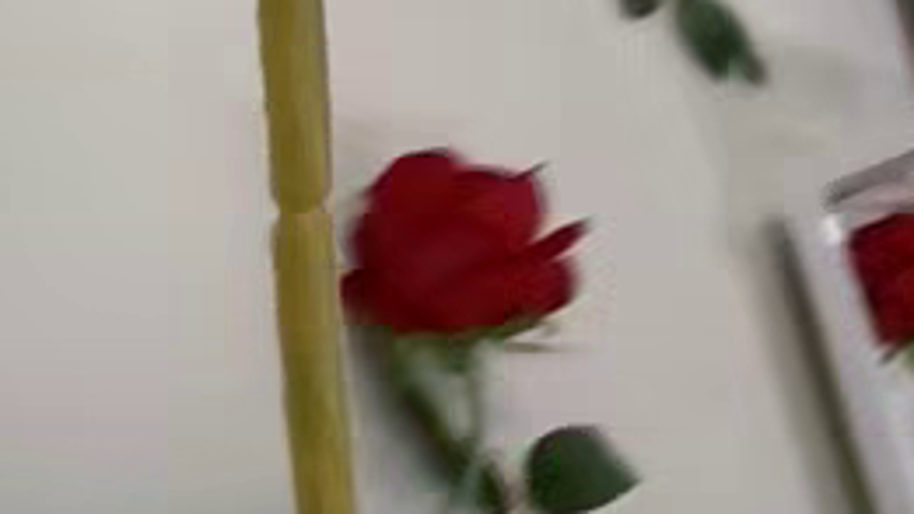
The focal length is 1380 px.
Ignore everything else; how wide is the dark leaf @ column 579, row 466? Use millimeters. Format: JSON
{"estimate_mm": 39}

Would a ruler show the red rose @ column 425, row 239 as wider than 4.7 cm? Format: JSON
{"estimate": true}

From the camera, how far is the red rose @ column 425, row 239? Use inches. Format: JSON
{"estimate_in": 19}

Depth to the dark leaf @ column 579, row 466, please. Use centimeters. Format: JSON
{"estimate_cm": 49}

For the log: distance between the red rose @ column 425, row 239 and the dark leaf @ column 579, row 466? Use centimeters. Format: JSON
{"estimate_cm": 10}

